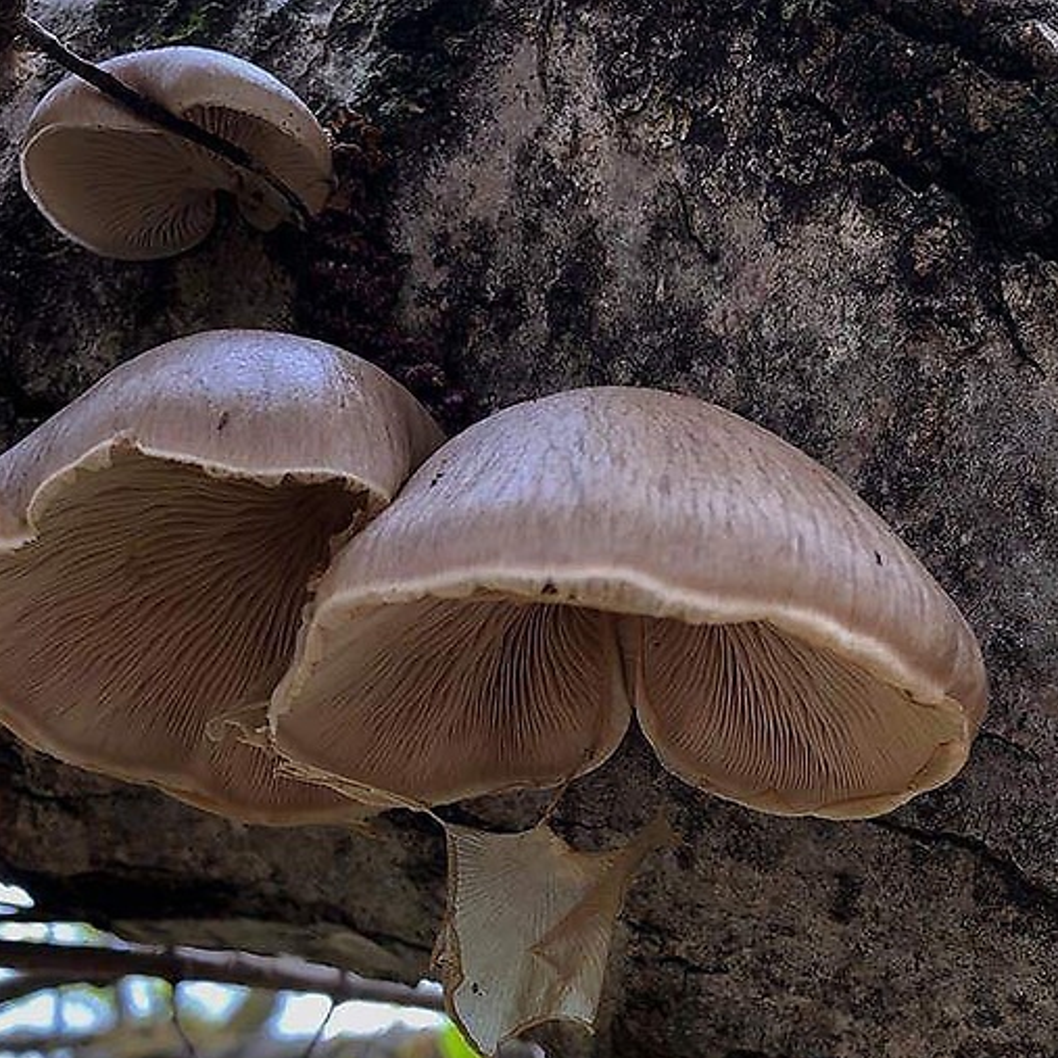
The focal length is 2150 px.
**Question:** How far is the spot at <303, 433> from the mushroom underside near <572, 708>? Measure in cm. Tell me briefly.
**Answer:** About 7.6 cm.

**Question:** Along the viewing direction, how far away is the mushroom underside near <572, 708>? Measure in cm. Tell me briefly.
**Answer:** That's 34.9 cm.

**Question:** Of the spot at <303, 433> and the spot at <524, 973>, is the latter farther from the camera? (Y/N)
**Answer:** Y

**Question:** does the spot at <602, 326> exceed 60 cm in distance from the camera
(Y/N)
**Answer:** N

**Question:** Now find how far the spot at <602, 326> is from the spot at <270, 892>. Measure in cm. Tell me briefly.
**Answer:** About 11.9 cm apart.

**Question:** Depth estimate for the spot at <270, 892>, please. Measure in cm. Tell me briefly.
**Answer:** The spot at <270, 892> sits about 38.7 cm away.

